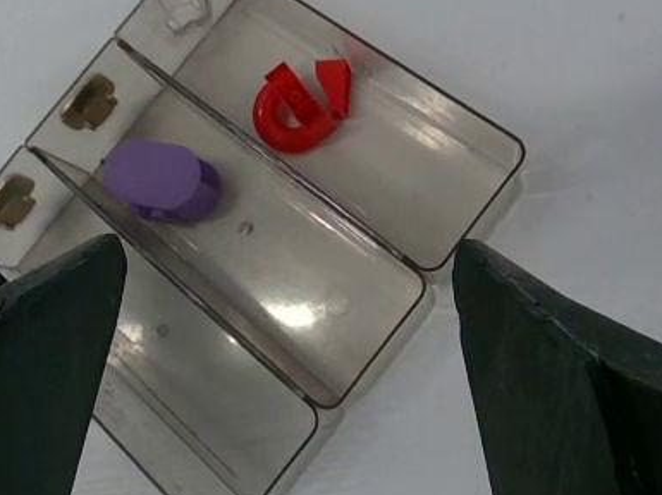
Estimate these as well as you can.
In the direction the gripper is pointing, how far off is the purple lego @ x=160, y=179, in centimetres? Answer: In the pointing direction, the distance still to close between the jaws and the purple lego @ x=160, y=179 is 16.2 centimetres.
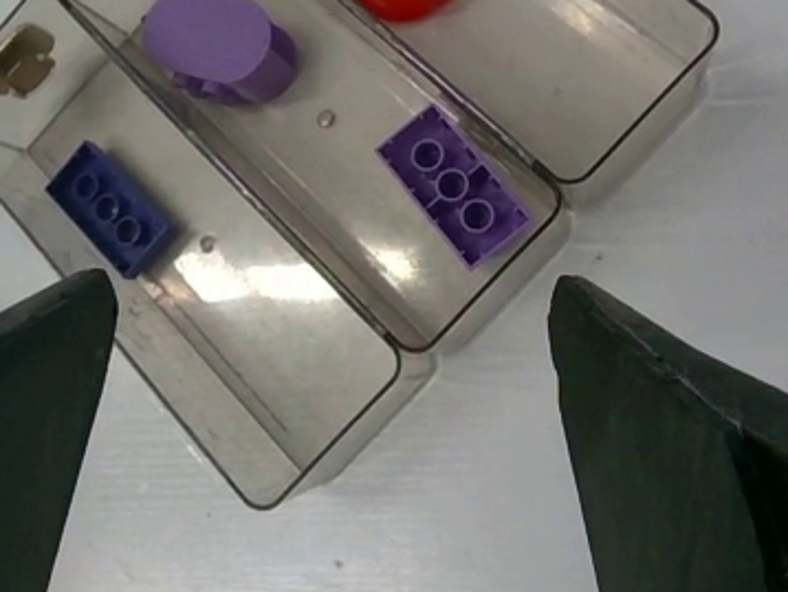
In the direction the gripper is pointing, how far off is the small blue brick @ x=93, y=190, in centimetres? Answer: In the pointing direction, the distance still to close between the jaws and the small blue brick @ x=93, y=190 is 17.2 centimetres.
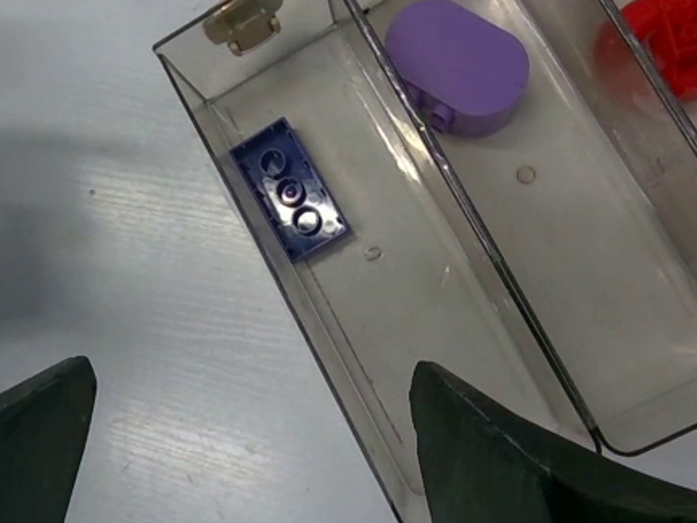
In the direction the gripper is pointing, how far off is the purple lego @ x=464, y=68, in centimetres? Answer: In the pointing direction, the distance still to close between the jaws and the purple lego @ x=464, y=68 is 16.1 centimetres.
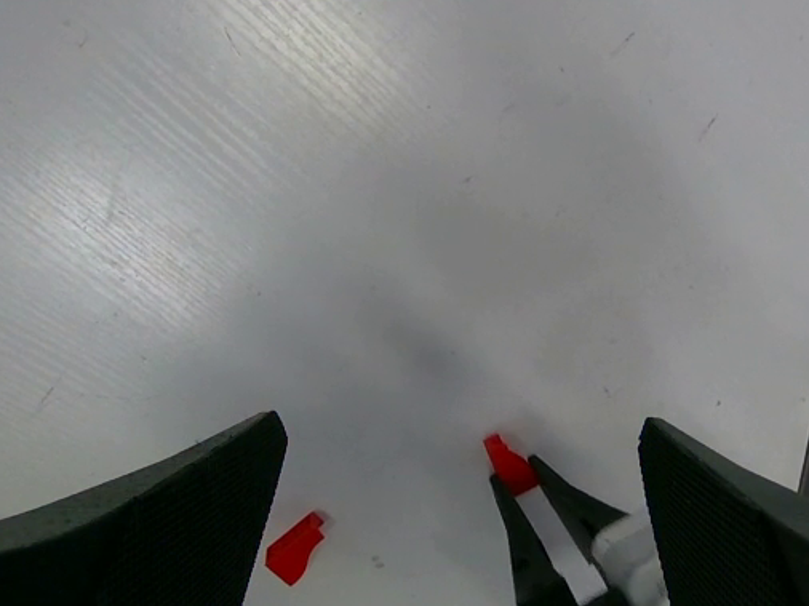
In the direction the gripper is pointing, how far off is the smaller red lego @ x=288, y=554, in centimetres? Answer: In the pointing direction, the distance still to close between the jaws and the smaller red lego @ x=288, y=554 is 3.9 centimetres.
